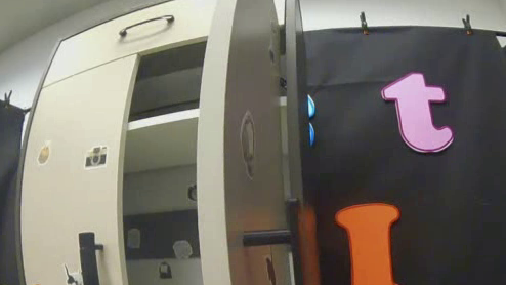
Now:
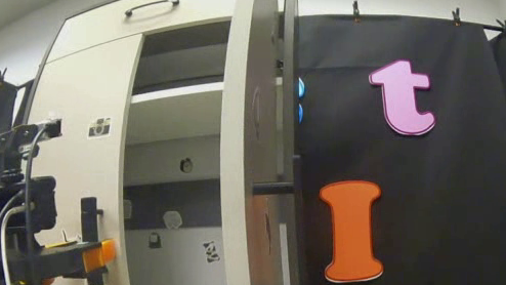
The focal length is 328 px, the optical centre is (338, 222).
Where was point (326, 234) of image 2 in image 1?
[343, 260]
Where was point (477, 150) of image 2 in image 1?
[498, 164]
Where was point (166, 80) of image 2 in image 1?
[167, 104]
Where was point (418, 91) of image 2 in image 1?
[433, 105]
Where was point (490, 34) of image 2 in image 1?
[503, 41]
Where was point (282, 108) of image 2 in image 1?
[286, 130]
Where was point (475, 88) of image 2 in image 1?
[492, 99]
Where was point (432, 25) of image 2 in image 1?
[443, 34]
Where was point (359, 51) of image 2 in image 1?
[369, 65]
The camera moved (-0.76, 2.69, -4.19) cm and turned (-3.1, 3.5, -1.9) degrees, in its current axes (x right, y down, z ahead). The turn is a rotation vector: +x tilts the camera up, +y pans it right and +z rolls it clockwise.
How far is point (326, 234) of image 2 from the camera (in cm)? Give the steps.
Same point in image 1: (343, 260)
Lens distortion: too large to triangulate
Estimated depth ≈ 92.1 cm
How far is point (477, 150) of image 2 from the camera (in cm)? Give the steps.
Same point in image 1: (498, 164)
Lens distortion: too large to triangulate
Estimated depth ≈ 92.0 cm
